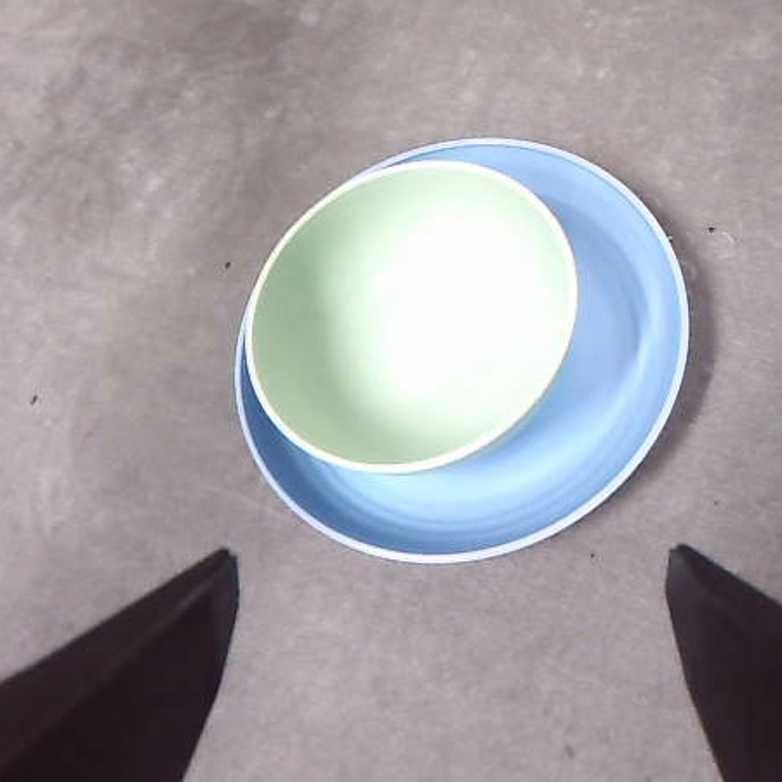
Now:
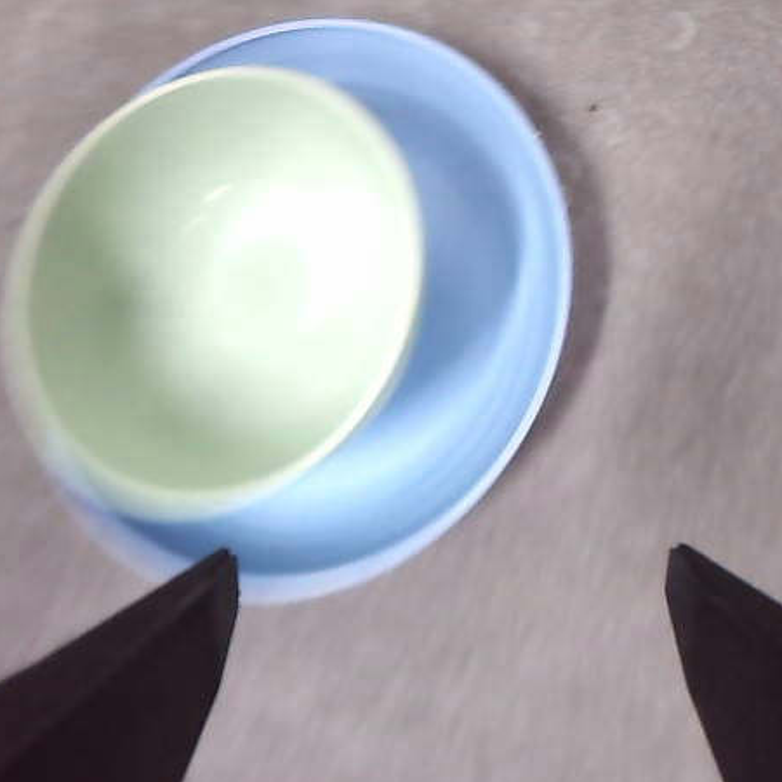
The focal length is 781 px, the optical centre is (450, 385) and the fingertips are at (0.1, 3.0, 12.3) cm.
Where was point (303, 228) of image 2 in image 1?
[466, 291]
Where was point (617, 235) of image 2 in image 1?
[723, 326]
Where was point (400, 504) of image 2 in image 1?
[520, 511]
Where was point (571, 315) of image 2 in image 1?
[683, 381]
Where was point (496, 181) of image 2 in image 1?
[628, 275]
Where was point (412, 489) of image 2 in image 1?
[532, 500]
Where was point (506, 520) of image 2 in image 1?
[611, 536]
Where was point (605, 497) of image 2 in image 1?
[697, 532]
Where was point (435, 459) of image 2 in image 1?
[553, 481]
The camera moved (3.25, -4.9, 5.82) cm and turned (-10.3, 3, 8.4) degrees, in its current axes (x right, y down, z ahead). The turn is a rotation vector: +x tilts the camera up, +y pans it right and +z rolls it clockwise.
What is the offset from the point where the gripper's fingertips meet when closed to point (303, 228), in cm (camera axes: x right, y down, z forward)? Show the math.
Match in image 1: (466, 291)
Lens distortion: small
With the camera's turn undone = (466, 291) rotated by (10.3, -3, -8.4) degrees = (400, 146)
Shift in x = 400 − 303 = 97 px
Pixels from centre = 400 − 450 = -50 px
Depth = (focal length × move right − pixels from centre × move ahead) / shift = (781 × 3.25 − (-50) × 5.82) / 97 = (2538.25 − (-291)) / 97 = 2829.25 / 97 = 29.2 cm
Right of the camera = (x − centre x) × depth / focal length = (303 − 450) × 29.2 / 781 = -5.5 cm
Down from the camera = (y − centre y) × depth / focal length = (228 − 385) × 29.2 / 781 = -5.9 cm
From the fingertips = (right, down, depth) − fingertips = (-5.5, -5.9, 29.2) − (0.1, 3.0, 12.3) = (-5.6, -8.9, 16.9) cm
Is that point where the fingertips would close? no
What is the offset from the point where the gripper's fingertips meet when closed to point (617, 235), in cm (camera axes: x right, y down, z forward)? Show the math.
Match in image 1: (723, 326)
Lens distortion: small
With the camera's turn undone = (723, 326) rotated by (10.3, -3, -8.4) degrees = (664, 146)
Shift in y = 146 − 235 = -89 px
Pixels from centre = 146 − 385 = -239 px
Depth = (focal length × move down − pixels from centre × move ahead) / shift = (781 × (-4.9) − (-239) × 5.82) / (-89) = (-3826.9 − (-1390.98)) / (-89) = -2435.92 / (-89) = 27.4 cm
Right of the camera = (x − centre x) × depth / focal length = (617 − 450) × 27.4 / 781 = 5.9 cm
Down from the camera = (y − centre y) × depth / focal length = (235 − 385) × 27.4 / 781 = -5.3 cm
From the fingertips = (right, down, depth) − fingertips = (5.9, -5.3, 27.4) − (0.1, 3.0, 12.3) = (5.8, -8.3, 15.1) cm
Is that point where the fingertips would close? no
